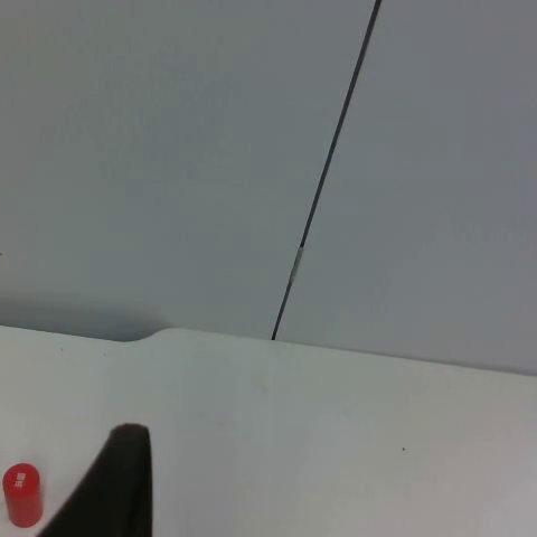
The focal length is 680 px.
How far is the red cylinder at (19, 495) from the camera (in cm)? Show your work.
Real span ≈ 2.9 cm
Opposite edges: (4, 497), (41, 494)
Span in the image = √((41 − 4)² + (497 − 494)²) = 37 px
Distance = focal length × real span ÷ span in the image = 680 × 2.9 ÷ 37 = 53.3 cm
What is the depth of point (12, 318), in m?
0.770
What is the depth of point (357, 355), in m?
0.748
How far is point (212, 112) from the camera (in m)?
0.536
